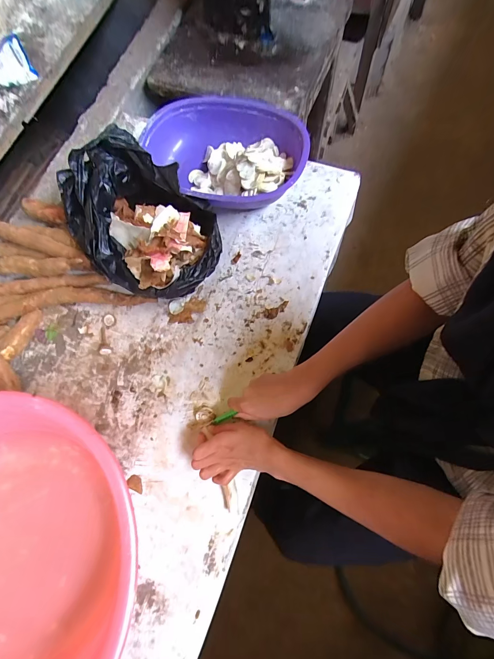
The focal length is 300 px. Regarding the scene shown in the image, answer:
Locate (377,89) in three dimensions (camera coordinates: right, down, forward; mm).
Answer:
(548, -999, 1378)

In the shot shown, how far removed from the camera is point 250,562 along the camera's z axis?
906 millimetres

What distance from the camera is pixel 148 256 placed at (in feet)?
1.601

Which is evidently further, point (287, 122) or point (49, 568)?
point (287, 122)

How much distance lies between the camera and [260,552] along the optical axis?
909 mm

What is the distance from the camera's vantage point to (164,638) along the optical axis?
38.1 cm

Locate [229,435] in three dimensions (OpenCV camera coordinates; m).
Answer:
(-0.025, 0.151, 0.414)

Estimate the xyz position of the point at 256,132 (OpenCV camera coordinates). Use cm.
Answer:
(1.8, -37.2, 61.8)

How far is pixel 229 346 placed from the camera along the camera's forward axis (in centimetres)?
51.5

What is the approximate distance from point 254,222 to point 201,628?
2.135 ft

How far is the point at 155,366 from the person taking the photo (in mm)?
515

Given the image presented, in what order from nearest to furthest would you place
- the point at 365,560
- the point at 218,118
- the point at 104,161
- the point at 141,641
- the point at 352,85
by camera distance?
the point at 141,641
the point at 365,560
the point at 104,161
the point at 218,118
the point at 352,85

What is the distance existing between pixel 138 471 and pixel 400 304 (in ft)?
1.438

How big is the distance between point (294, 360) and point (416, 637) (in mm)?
845

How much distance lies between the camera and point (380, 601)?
0.796 metres

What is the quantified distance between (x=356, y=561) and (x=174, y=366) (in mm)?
439

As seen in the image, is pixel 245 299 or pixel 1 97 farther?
pixel 1 97

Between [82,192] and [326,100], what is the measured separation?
2.564 feet

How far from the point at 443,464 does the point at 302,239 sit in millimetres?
422

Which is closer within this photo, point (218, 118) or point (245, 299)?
point (245, 299)

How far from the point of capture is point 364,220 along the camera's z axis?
161.3cm

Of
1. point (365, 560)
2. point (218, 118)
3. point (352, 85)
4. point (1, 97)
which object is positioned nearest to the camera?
point (365, 560)

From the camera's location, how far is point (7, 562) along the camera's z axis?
41.3 centimetres
